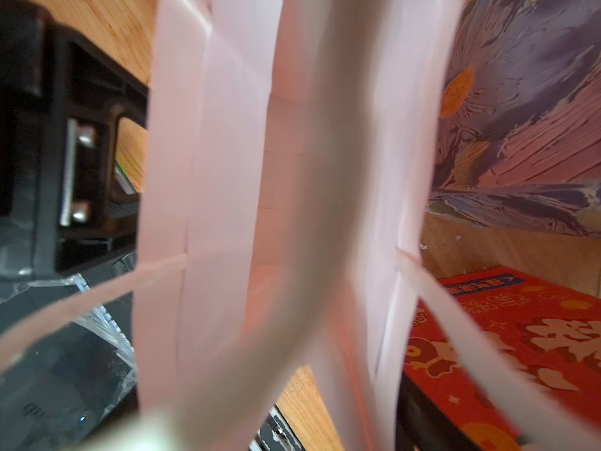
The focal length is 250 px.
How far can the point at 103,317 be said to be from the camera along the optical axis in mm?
314

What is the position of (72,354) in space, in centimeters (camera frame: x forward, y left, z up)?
(31.5, 31.2, -16.5)

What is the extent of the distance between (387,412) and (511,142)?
0.475 ft

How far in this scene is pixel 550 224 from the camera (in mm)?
209

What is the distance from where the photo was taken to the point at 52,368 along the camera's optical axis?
315 mm

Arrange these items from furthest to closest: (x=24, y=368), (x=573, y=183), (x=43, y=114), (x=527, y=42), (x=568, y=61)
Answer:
(x=24, y=368) > (x=527, y=42) > (x=568, y=61) > (x=573, y=183) > (x=43, y=114)

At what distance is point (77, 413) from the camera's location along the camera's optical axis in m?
0.324

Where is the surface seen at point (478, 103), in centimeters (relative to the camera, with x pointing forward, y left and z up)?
(18.5, -12.0, 7.8)

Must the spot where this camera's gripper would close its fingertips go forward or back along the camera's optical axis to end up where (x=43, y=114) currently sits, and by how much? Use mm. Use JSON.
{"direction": "back", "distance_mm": 36}

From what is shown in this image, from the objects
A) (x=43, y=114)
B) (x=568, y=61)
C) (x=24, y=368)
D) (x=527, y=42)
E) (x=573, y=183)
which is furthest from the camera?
(x=24, y=368)

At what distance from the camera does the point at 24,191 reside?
61mm

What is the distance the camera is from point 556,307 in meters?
0.256

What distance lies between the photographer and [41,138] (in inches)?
2.40

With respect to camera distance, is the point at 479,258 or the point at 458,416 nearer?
the point at 458,416

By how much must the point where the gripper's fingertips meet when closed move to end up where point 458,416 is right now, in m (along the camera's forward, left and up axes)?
(0.080, -0.109, -0.065)

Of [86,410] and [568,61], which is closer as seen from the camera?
[568,61]

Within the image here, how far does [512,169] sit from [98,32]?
43.6 centimetres

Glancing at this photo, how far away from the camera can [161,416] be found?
0.064m

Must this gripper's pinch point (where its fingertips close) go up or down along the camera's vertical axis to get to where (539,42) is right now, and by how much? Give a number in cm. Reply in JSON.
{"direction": "up", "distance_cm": 14.7}

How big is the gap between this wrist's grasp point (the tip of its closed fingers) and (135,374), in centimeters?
34.8

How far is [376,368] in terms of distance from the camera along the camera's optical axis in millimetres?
72

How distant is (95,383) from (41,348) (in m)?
0.086

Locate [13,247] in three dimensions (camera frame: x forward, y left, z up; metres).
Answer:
(0.061, 0.079, -0.006)

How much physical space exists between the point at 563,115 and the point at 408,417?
143 mm

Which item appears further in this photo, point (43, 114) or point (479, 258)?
point (479, 258)

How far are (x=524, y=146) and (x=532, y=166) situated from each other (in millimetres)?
14

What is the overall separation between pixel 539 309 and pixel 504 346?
2.66 inches
